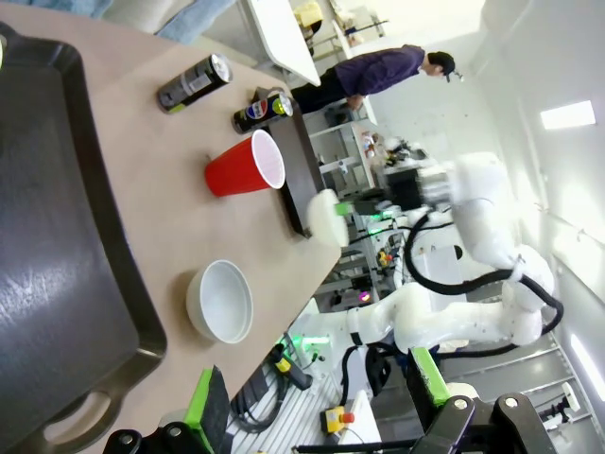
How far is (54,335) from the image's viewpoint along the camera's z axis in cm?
24.7

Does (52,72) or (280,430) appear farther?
(280,430)

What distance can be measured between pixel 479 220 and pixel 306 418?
744 mm

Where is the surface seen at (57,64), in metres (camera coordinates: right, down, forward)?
(-0.277, -0.189, 0.282)

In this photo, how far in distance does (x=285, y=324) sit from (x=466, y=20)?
397.3 centimetres

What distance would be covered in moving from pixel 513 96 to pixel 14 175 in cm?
437.6

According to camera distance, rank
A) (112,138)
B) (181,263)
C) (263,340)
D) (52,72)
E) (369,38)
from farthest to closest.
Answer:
(369,38), (263,340), (181,263), (112,138), (52,72)

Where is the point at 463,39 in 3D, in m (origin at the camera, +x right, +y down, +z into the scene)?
(1.861, -2.224, 3.210)

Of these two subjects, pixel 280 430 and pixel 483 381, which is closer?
pixel 280 430

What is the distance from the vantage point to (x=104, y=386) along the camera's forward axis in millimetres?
278

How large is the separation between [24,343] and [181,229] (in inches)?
10.40

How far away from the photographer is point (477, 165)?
0.583 m

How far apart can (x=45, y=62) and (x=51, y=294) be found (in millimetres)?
251

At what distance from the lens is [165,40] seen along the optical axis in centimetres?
47.4

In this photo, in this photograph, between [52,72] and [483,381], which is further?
[483,381]

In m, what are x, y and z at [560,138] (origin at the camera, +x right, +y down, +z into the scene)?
(2.591, -0.941, 2.663)

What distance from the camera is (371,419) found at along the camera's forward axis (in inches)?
48.07

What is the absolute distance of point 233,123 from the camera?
62.8cm

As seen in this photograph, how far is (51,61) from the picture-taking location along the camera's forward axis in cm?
27.5

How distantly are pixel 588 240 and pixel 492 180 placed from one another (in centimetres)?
325.6

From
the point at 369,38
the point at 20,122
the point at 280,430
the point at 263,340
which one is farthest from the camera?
the point at 369,38

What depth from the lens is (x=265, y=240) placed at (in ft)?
2.139

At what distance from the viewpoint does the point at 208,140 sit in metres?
0.543
